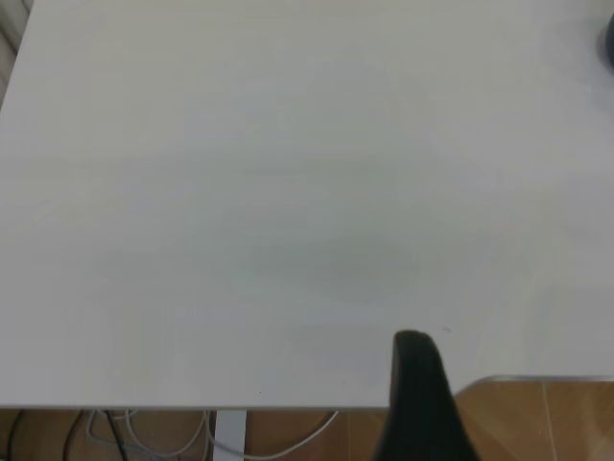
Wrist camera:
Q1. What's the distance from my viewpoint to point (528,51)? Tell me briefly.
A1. It's about 57.5 cm away.

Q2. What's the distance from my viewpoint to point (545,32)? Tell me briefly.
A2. It's about 58.5 cm away.

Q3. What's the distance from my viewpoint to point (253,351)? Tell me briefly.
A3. It's about 45.6 cm away.

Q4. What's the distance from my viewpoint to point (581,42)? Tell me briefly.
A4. It's about 57.9 cm away.

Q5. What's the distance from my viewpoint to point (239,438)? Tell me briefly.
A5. It's about 121.6 cm away.

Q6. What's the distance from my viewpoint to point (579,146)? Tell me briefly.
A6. It's about 52.8 cm away.

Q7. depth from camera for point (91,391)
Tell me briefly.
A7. 44.7 cm, roughly.

